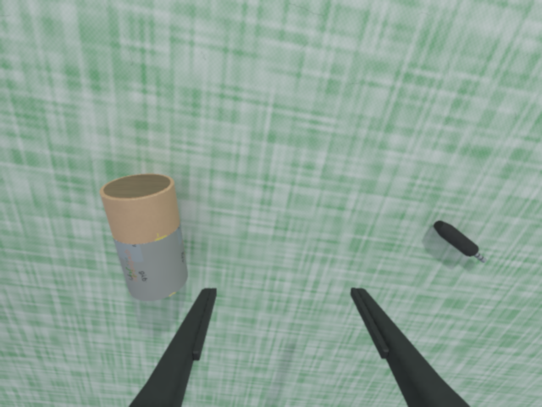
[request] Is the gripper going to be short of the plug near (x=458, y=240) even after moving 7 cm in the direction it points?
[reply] No.
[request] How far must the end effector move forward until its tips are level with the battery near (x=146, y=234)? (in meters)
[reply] Roughly 0.012 m.
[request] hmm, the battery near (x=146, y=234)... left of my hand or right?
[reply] Left.
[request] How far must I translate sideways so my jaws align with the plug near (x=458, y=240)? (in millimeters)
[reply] 104 mm right.
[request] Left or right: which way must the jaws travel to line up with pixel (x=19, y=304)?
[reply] Left.
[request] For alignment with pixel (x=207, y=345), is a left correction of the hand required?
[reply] Yes.
